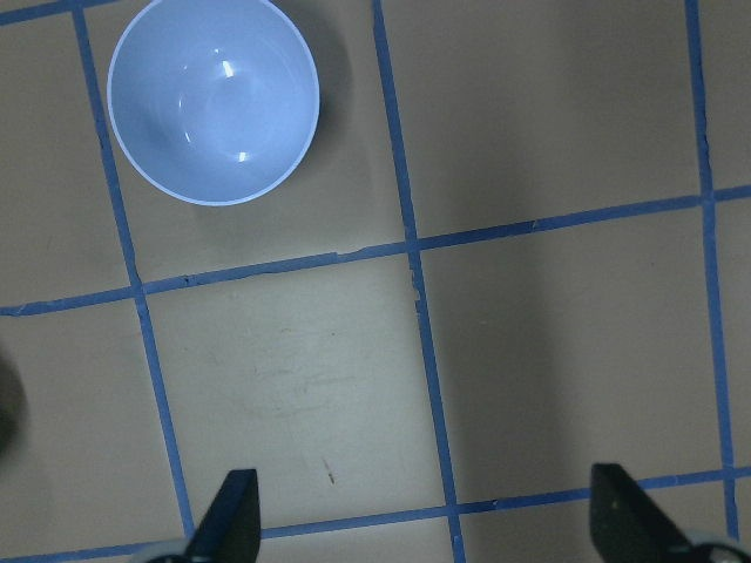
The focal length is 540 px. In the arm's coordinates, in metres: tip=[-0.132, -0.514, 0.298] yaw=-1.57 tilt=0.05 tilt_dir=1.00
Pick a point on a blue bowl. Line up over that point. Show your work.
Blue bowl: at (212, 81)
Where the gripper would land: (411, 319)
Error right in the picture: about -0.156 m
Error up in the picture: about 0.197 m
Picture right, in the arm's axes = (cos(yaw), sin(yaw)) = (cos(-1.57), sin(-1.57)) = (0.001, -1.000)
Picture up, in the arm's axes = (-sin(yaw), cos(yaw)) = (1.000, 0.001)
Move = error right * picture right + error up * picture up = -0.156 * (0.001, -1.000) + 0.197 * (1.000, 0.001) = (0.197, 0.156) m
New position = tip + move = (-0.132, -0.514) + (0.197, 0.156) = (0.065, -0.358) m
Length of the move = sqrt(0.197^2 + 0.156^2) = 0.251 m
Lined up already (within 0.02 m)? 0.251 >= 0.02, so no
